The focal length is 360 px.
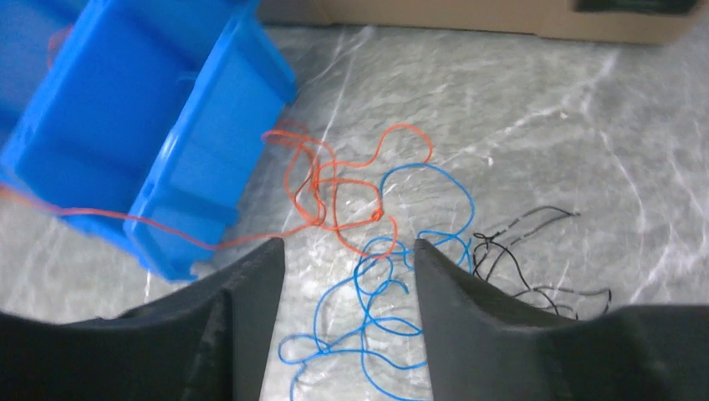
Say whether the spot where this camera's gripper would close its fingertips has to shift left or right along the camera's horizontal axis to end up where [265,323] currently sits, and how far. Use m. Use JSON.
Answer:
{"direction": "left", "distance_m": 0.025}

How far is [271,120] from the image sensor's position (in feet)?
1.187

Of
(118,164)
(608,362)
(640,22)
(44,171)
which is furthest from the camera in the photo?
(118,164)

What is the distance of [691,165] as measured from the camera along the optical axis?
0.272m

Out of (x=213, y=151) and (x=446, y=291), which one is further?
(x=213, y=151)

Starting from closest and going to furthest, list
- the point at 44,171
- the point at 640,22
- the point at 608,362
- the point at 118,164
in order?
the point at 608,362 < the point at 640,22 < the point at 44,171 < the point at 118,164

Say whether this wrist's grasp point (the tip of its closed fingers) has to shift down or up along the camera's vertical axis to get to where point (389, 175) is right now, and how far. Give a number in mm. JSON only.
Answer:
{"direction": "up", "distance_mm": 40}

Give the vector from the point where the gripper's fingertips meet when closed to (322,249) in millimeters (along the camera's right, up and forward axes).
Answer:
(-29, -27, 180)

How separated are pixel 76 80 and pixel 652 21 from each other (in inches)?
18.32

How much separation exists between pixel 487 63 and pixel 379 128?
0.380 feet

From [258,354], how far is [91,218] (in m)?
0.320

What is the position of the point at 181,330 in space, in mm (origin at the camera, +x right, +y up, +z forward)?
(-32, -24, 64)

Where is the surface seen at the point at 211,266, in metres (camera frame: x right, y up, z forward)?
(-0.147, -0.066, 0.353)

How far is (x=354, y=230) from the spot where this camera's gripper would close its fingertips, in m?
0.177

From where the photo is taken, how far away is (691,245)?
261 mm

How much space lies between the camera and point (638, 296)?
0.262 m

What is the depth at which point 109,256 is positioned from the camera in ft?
1.266

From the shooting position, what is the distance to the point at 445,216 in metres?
0.309

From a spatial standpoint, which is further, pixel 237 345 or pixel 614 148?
pixel 614 148

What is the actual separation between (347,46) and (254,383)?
0.342 metres

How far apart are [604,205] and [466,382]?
0.270 m

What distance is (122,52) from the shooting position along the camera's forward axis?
336mm

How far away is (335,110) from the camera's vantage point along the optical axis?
36.0cm

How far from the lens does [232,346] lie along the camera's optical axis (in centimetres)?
8.8

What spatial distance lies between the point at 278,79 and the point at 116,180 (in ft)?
0.661

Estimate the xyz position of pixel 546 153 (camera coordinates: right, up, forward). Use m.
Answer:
(0.154, 0.038, 0.301)
